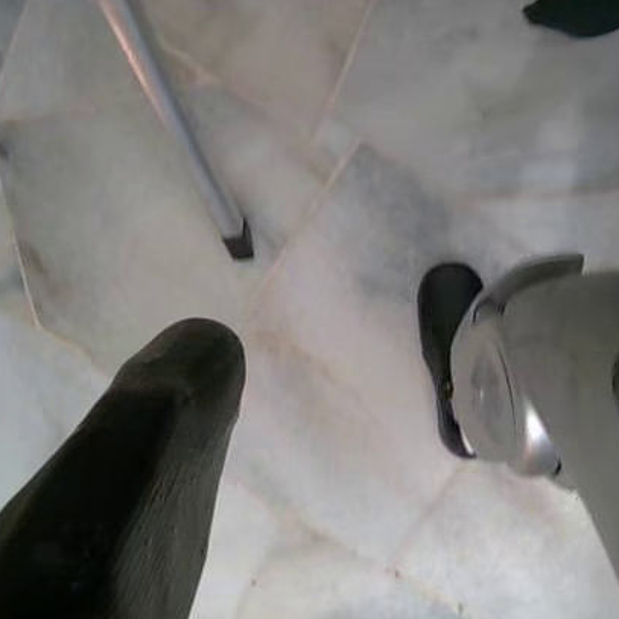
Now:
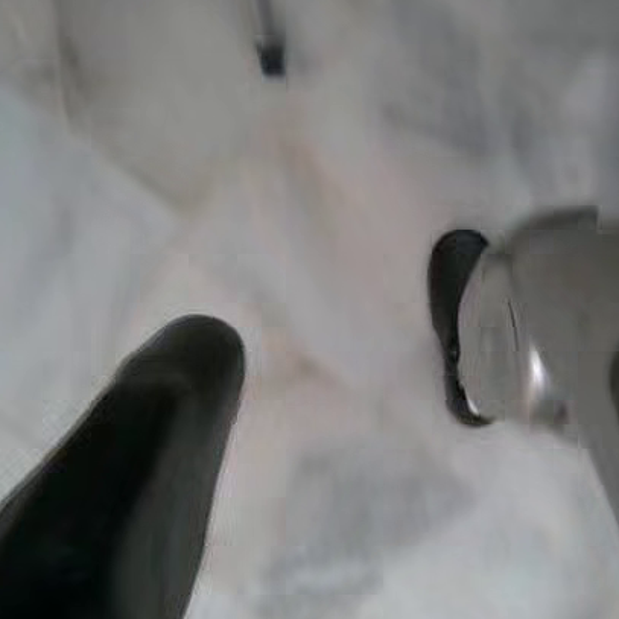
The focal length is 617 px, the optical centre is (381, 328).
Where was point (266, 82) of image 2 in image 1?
[236, 267]
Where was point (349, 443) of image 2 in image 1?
[364, 603]
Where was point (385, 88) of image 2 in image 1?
[357, 260]
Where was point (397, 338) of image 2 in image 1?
[400, 500]
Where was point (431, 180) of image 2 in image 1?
[414, 346]
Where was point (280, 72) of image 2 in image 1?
[249, 254]
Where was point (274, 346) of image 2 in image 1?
[280, 520]
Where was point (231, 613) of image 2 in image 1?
out of view
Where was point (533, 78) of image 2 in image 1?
[505, 231]
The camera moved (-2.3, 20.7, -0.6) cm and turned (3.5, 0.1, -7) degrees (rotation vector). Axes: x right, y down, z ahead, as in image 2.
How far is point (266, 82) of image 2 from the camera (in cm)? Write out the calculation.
Same point in image 1: (236, 267)
Lens distortion: small
With the camera's turn undone = (236, 267) rotated by (-3.5, -0.1, 7) degrees = (242, 288)
Shift in y = 288 - 82 = 206 px
Pixels from centre = 288 - 328 = -40 px
Depth = (focal length * move down - pixels from centre * move ahead) / shift = (617 * 20.7 - (-40) * (-0.6)) / 206 = (12771.9 - 24) / 206 = 12747.9 / 206 = 61.9 cm
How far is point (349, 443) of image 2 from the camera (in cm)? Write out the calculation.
Same point in image 1: (364, 603)
Lens distortion: small
With the camera's turn undone = (364, 603) rotated by (-3.5, -0.1, 7) degrees = (326, 645)
Shift in y = 645 - 443 = 202 px
Pixels from centre = 645 - 328 = 317 px
Depth = (focal length * move down - pixels from centre * move ahead) / shift = (617 * 20.7 - 317 * (-0.6)) / 202 = (12771.9 - (-190.2)) / 202 = 12962.1 / 202 = 64.2 cm
